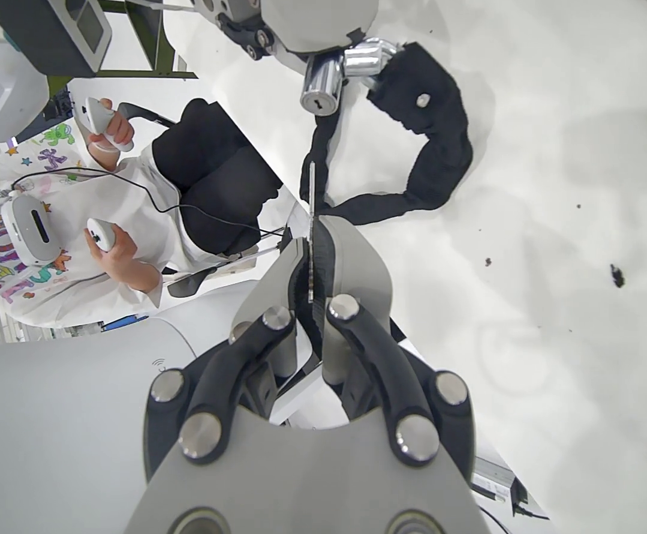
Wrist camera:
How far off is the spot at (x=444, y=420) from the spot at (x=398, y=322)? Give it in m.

roughly 0.261 m

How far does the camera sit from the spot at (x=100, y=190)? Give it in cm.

About 67.5 cm from the camera.

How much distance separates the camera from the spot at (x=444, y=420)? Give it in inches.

About 2.7 in from the camera.

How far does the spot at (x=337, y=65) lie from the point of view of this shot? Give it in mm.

Roughly 126 mm.

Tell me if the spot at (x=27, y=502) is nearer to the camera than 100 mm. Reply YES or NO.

NO

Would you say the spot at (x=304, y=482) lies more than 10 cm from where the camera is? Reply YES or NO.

NO

